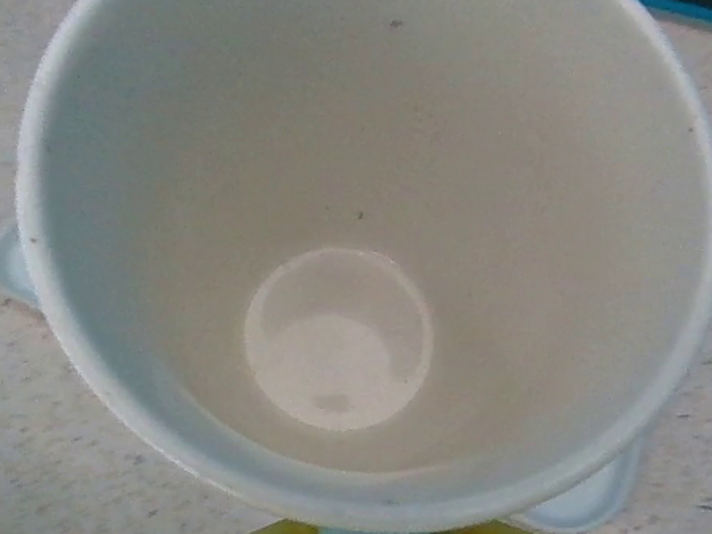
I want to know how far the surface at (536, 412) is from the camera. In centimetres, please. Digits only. 8.6
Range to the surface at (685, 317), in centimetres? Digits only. 6.5
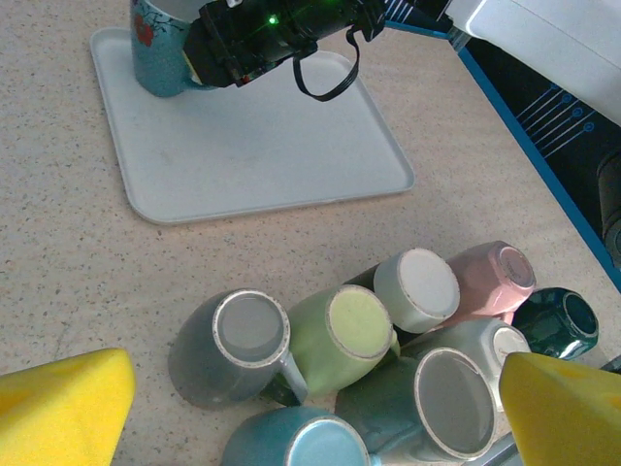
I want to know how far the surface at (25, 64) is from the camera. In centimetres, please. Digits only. 38.3
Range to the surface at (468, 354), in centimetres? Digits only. 31.5
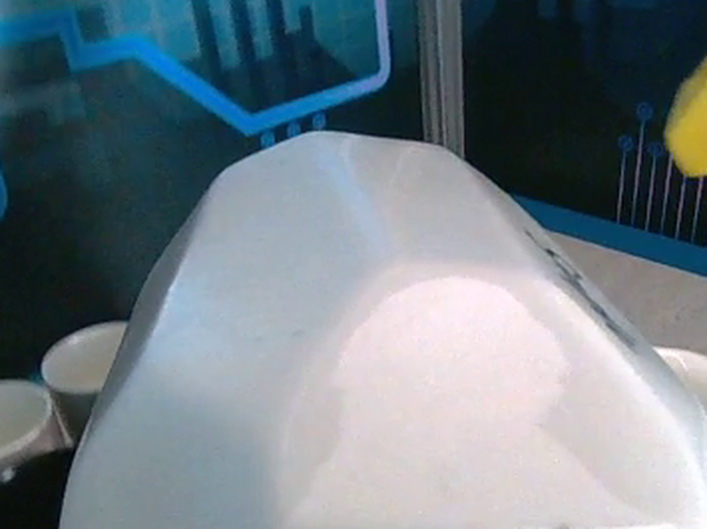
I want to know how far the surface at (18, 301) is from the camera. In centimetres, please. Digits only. 71.6
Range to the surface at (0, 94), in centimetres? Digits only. 66.4
